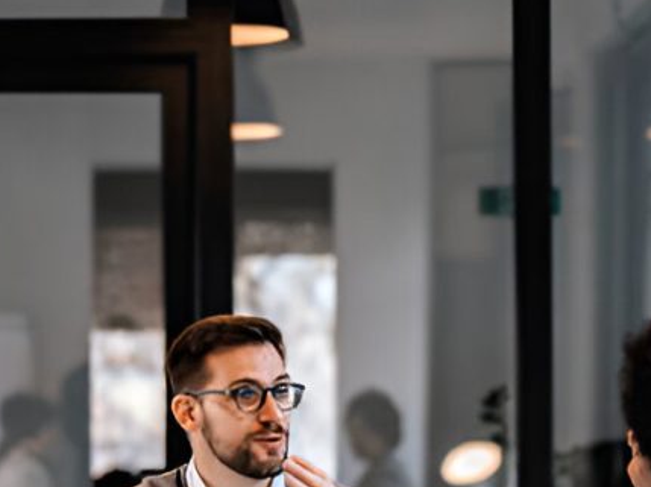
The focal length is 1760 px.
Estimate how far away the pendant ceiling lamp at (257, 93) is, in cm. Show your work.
Edge pixels: (244, 52), (244, 142)
Actual span ≈ 37.0 cm
Span in the image = 142 − 52 = 90 px
Depth = focal length × actual span / span in the image = 1760 × 37.0 / 90 = 723.6 cm
